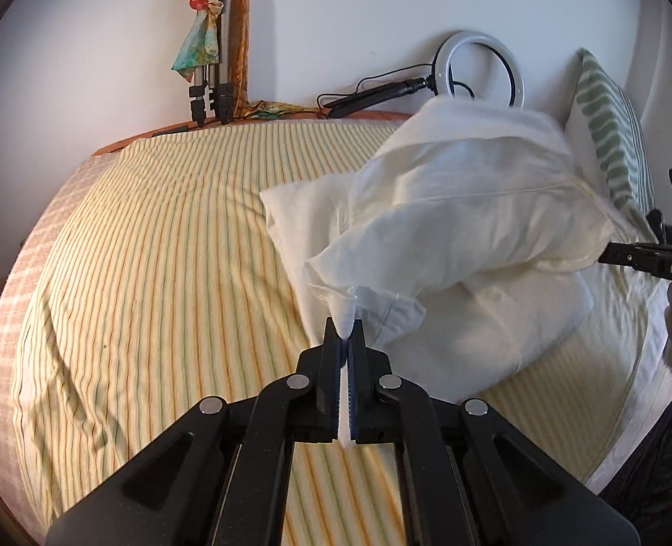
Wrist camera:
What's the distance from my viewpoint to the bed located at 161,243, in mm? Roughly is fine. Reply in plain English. The range from the camera to the bed located at 161,243 is 229 mm.
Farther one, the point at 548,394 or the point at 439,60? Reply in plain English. Of the point at 548,394 and the point at 439,60, the more remote from the camera is the point at 439,60.
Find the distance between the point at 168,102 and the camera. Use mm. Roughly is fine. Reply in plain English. Judging by eye, the point at 168,102 is 337 mm from the camera.
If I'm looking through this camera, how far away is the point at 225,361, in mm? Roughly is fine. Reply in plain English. Judging by eye, the point at 225,361 is 171 mm from the camera.
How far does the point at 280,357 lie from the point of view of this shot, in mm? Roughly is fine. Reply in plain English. The point at 280,357 has a depth from the camera of 179 mm.
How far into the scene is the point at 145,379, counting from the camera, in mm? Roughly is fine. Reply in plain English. Seen from the camera, the point at 145,379 lies at a depth of 152 mm.
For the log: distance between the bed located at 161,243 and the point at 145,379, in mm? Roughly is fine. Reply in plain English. The distance separating the bed located at 161,243 and the point at 145,379 is roughly 134 mm.
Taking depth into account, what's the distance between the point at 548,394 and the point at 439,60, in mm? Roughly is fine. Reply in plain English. The vector from the point at 548,394 to the point at 439,60 has a length of 585 mm.
